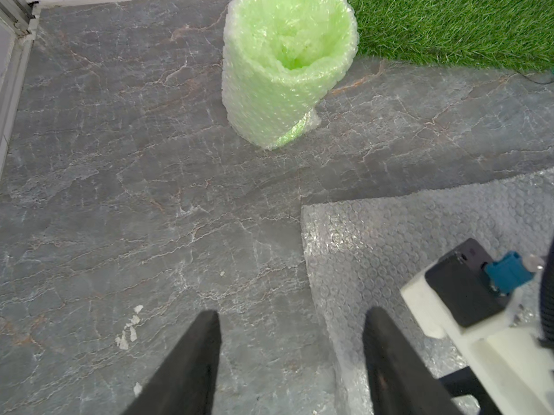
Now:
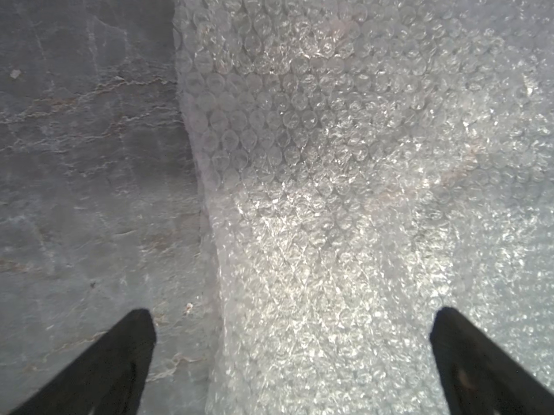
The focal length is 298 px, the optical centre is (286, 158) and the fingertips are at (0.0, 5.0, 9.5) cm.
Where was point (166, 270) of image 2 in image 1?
[298, 385]
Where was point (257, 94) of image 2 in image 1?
[342, 262]
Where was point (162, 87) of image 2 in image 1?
[288, 270]
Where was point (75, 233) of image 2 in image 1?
[248, 362]
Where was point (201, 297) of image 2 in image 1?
[321, 405]
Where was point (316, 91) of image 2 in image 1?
[373, 256]
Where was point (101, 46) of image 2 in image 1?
[259, 254]
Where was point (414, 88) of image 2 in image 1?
[426, 247]
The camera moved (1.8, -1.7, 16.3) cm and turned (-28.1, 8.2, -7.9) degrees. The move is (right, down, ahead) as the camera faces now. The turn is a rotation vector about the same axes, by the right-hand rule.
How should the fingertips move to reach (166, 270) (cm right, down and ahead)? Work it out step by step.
Match in image 1: (298, 385)
Lens distortion: small
With the camera's turn undone = (298, 385) rotated by (28.1, -8.2, 7.9) degrees = (240, 204)
Shift in x = 240 − 166 = 74 px
Pixels from centre = 240 − 286 = -46 px
Depth = (focal length × move right − pixels from centre × move ahead) ÷ shift = (298 × 1.8 − (-46) × 16.3) ÷ 74 = (536.4 − (-749.8)) ÷ 74 = 1286.2 ÷ 74 = 17.4 cm
Right of the camera ≈ -7.0 cm
Down from the camera ≈ 6.1 cm
Offset = (right, down, depth) − fingertips = (-7.0, 6.1, 17.4) − (0.0, 5.0, 9.5) = (-7.0, 1.1, 7.9) cm
Between the fingers? no
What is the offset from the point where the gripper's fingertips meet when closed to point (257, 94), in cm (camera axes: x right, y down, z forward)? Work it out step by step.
Match in image 1: (342, 262)
Lens distortion: small, but non-square pixels can throw off triangulation
Depth ≈ 16.6 cm
Right of the camera ≈ -1.6 cm
Down from the camera ≈ -3.3 cm
Offset = (right, down, depth) − fingertips = (-1.6, -3.3, 16.6) − (0.0, 5.0, 9.5) = (-1.6, -8.3, 7.1) cm
Between the fingers? no
